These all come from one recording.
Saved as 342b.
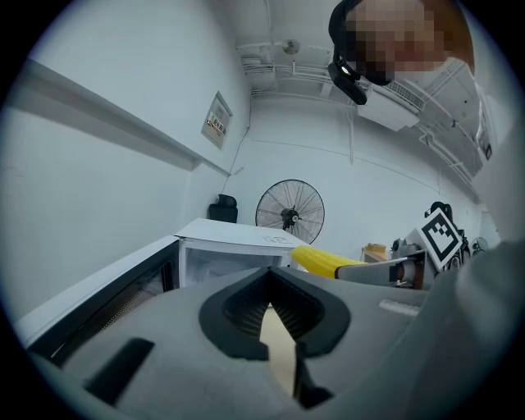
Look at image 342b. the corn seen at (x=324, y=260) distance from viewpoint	6 inches
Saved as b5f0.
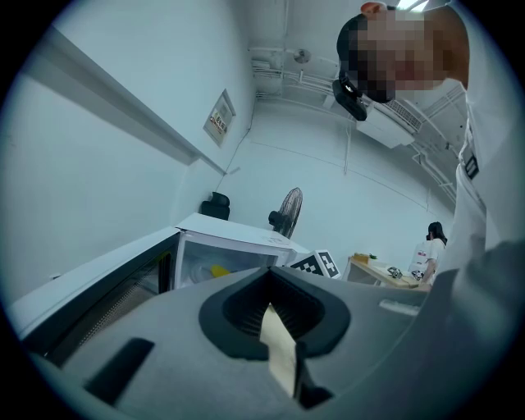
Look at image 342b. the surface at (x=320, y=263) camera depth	6 inches
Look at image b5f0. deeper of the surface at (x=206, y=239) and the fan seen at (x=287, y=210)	the fan seen at (x=287, y=210)
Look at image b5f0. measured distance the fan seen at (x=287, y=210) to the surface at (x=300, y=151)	42 inches
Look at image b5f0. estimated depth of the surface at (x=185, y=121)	30 inches
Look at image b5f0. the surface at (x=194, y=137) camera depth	36 inches
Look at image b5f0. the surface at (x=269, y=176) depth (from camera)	71 inches
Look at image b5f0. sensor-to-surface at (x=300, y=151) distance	70 inches
